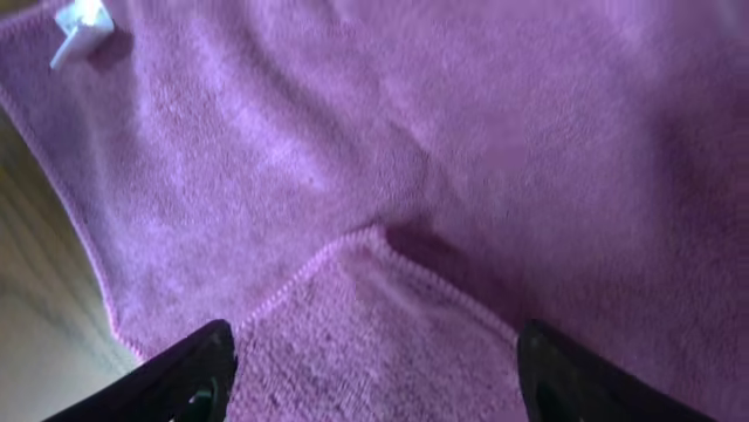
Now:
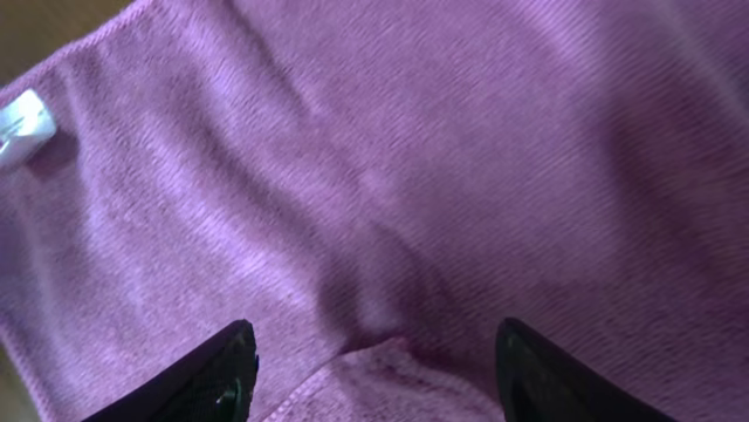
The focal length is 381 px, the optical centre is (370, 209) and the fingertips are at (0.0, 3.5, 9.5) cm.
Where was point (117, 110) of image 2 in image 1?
[169, 10]
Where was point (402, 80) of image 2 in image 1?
out of view
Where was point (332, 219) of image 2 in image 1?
[354, 116]
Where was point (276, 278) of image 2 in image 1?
[301, 164]
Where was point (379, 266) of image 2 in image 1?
[392, 158]
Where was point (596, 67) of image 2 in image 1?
out of view
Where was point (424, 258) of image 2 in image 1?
[432, 156]
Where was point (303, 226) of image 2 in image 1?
[328, 120]
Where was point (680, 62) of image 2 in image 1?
out of view
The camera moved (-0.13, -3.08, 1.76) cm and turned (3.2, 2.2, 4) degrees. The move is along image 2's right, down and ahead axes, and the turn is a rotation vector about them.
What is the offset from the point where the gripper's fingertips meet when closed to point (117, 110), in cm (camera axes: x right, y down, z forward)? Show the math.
In image 1: (169, 10)
Lens distortion: small
With the camera's turn undone = (169, 10) rotated by (-3.2, -2.2, -4) degrees = (143, 47)
Parallax in y = 47 - 110 = -63 px
Pixels from centre = 47 - 209 = -162 px
Depth = (focal length * move down - pixels from centre * move ahead) / parallax = (381 * (-3.08) - (-162) * 1.76) / (-63) = (-1173.48 - (-285.12)) / (-63) = -888.36 / (-63) = 14.1 cm
Right of the camera = (x - centre x) * depth / focal length = (117 - 370) * 14.1 / 381 = -9.4 cm
Down from the camera = (y - centre y) * depth / focal length = (110 - 209) * 14.1 / 381 = -3.7 cm
Offset = (right, down, depth) - fingertips = (-9.4, -3.7, 14.1) - (0.0, 3.5, 9.5) = (-9.4, -7.2, 4.6) cm
Between the fingers? no
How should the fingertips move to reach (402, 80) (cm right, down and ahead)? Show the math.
In image 1: out of view, so can't triangulate
Depth by eye: about 13.3 cm
Right of the camera = (x - centre x) * depth / focal length = (402 - 370) * 13.3 / 381 = 1.1 cm
Down from the camera = (y - centre y) * depth / focal length = (80 - 209) * 13.3 / 381 = -4.5 cm
Offset = (right, down, depth) - fingertips = (1.1, -4.5, 13.3) - (0.0, 3.5, 9.5) = (1.1, -8.0, 3.8) cm
Between the fingers? no
